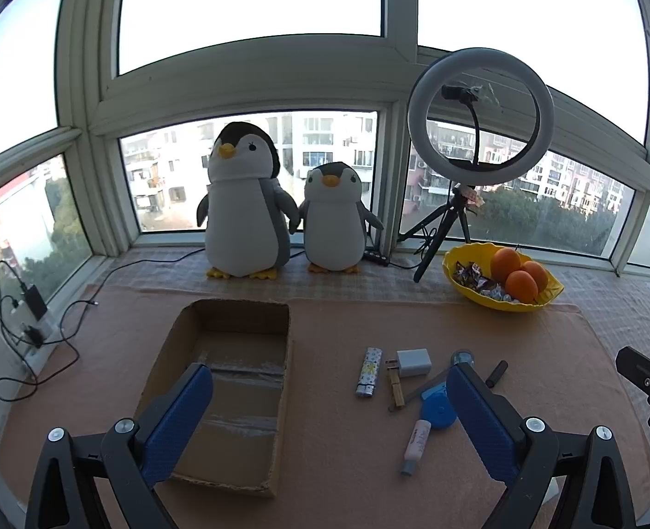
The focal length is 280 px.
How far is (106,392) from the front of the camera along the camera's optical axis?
31.3 centimetres

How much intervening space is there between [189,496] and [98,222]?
0.69m

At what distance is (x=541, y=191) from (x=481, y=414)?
29.34 inches

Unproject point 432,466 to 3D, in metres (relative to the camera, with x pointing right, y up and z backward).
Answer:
(0.126, -0.234, -0.253)

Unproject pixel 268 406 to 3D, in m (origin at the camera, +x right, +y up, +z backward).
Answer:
(-0.073, -0.179, -0.325)

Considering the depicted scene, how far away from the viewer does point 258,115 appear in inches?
20.52

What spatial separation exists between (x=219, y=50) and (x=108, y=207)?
482 mm

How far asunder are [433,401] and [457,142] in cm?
52.2

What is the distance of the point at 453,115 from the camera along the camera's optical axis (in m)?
0.45

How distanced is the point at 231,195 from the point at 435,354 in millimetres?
439

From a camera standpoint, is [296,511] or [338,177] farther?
[338,177]

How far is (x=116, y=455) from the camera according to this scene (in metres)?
0.05

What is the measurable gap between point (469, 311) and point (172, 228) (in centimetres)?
73.9

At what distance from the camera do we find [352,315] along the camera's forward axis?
473 mm

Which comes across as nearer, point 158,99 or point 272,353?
point 272,353

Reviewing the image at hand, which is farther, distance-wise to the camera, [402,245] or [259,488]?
[402,245]

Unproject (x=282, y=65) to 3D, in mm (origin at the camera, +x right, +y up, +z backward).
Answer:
(-75, 354, -410)

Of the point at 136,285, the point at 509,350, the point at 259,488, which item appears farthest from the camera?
the point at 136,285

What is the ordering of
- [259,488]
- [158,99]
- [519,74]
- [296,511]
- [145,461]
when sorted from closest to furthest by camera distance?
1. [145,461]
2. [259,488]
3. [296,511]
4. [519,74]
5. [158,99]

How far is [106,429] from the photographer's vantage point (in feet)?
0.86

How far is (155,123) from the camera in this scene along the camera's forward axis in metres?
0.50

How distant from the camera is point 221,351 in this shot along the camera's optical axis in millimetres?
396

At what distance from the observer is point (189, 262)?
61.1 cm
